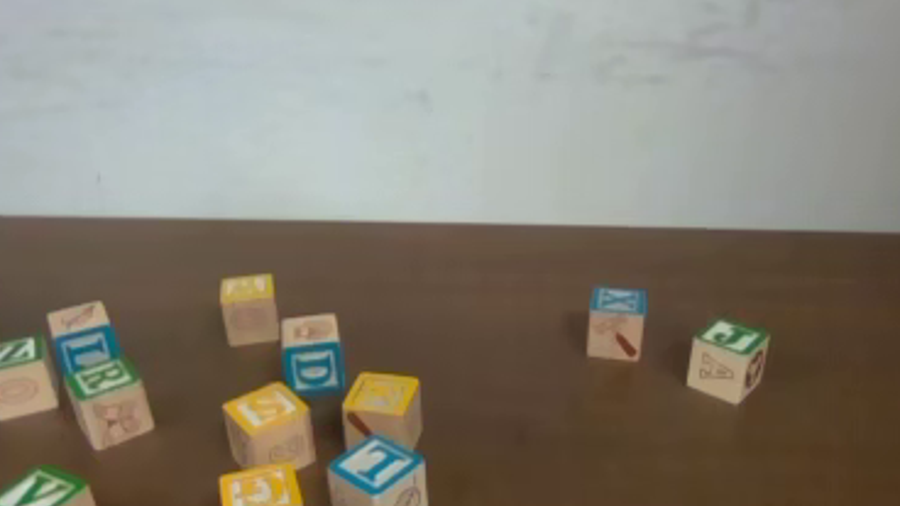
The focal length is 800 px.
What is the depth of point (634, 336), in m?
0.448
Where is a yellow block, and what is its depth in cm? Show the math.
Pixel: (262, 497)
Edge pixels: (223, 501), (297, 484)
Size in the image = sqrt((297 - 223)^2 + (501 - 484)^2) = 76 px
Real size: about 3.0 cm
Distance = focal length * real size / size in the image = 800 * 3.0 / 76 = 31.6 cm
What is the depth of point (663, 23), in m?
0.544
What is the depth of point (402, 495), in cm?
33.0
